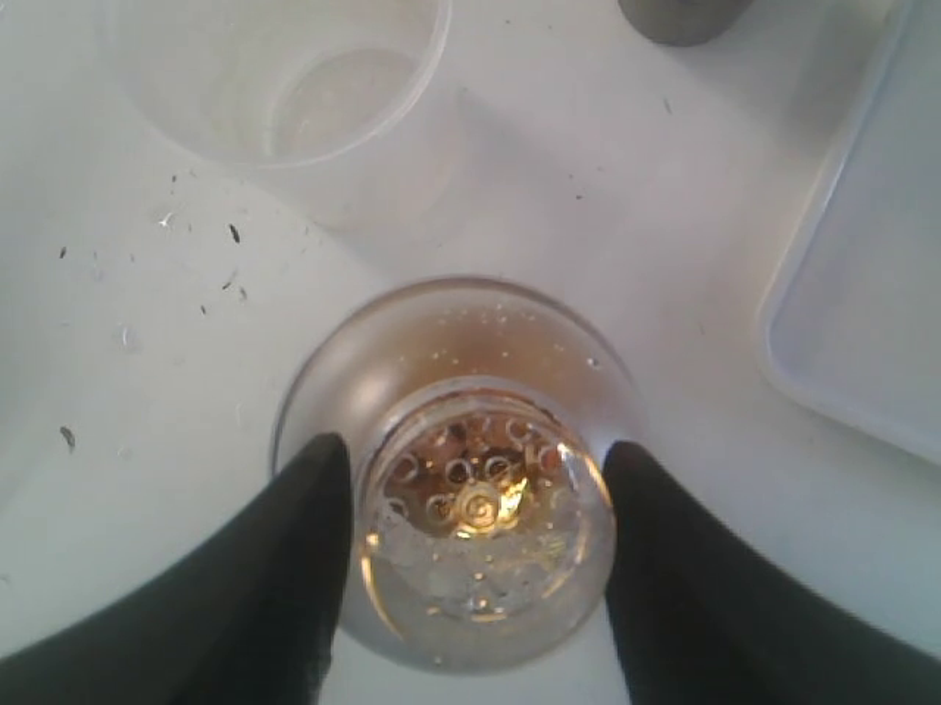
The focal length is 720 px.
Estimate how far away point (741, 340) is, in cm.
31.3
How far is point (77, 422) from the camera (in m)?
0.322
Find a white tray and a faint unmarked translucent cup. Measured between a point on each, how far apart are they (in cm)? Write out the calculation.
White tray: at (868, 281), depth ≈ 31.2 cm
Faint unmarked translucent cup: at (287, 88), depth ≈ 32.9 cm
Gap in the image plane ≈ 26.7 cm
Depth gap = 32.9 − 31.2 = 1.7 cm
Distance = √(gap in the image plane² + depth gap²) = √(26.7² + 1.7²) = 26.8 cm
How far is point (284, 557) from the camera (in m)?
0.079
